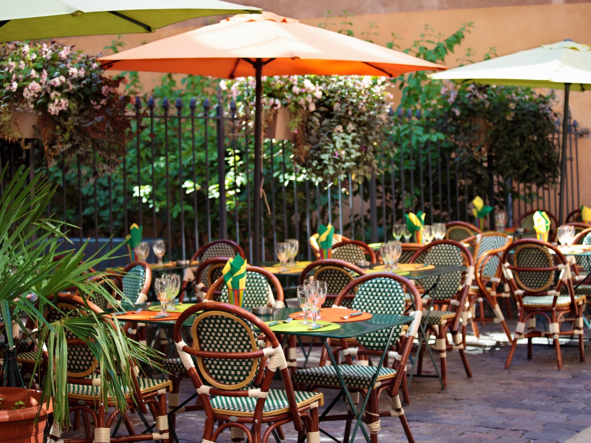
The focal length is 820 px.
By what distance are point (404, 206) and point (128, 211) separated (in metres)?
4.31

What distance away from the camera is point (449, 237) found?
8.63 meters

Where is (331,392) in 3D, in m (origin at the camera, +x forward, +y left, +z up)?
(5.97, -0.26, -1.24)

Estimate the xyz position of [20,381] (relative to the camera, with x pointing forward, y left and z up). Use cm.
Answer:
(406, 135, -79)

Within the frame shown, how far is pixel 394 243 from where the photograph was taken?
5958 mm

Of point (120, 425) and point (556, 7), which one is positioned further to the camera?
point (556, 7)

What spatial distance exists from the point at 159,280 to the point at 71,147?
261 centimetres

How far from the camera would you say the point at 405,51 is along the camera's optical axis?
12.9 meters

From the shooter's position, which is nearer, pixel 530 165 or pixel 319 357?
pixel 319 357

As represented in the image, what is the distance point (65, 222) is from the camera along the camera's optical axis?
3.73 metres

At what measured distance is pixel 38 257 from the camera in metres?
3.88

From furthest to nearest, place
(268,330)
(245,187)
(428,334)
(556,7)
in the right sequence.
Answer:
(556,7) → (245,187) → (428,334) → (268,330)

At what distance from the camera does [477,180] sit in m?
11.1

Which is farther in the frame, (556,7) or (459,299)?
(556,7)

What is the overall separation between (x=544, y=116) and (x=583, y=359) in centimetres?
469

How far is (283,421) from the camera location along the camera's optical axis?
371 cm

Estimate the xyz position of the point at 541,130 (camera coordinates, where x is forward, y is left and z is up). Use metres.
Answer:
(10.47, -3.15, 1.17)

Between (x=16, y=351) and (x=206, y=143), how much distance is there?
13.0ft

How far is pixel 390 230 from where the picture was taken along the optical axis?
11.3 m

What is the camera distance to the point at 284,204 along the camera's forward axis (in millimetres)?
8174

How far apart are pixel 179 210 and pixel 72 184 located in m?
1.52

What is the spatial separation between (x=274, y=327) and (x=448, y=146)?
7.21 metres

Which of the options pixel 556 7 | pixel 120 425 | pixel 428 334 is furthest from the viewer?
pixel 556 7
